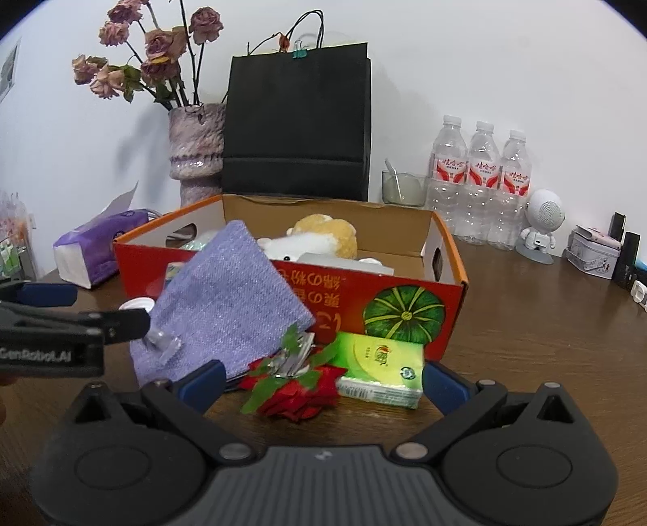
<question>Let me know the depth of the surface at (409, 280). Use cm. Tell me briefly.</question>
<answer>The depth of the surface at (409, 280) is 19.7cm.</answer>
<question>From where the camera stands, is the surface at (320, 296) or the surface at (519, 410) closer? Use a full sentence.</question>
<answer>Measured from the camera, the closer of the surface at (320, 296) and the surface at (519, 410) is the surface at (519, 410).</answer>
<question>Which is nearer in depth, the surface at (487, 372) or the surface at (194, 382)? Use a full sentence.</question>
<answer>In this photo, of the surface at (487, 372) and the surface at (194, 382), the one closer to the camera is the surface at (194, 382).</answer>
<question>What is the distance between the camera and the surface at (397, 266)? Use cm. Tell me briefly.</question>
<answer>The surface at (397, 266) lies at roughly 39.0cm from the camera.</answer>
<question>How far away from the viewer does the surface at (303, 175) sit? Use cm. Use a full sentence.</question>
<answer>Along the camera's viewing axis, the surface at (303, 175) is 47.1cm out.</answer>
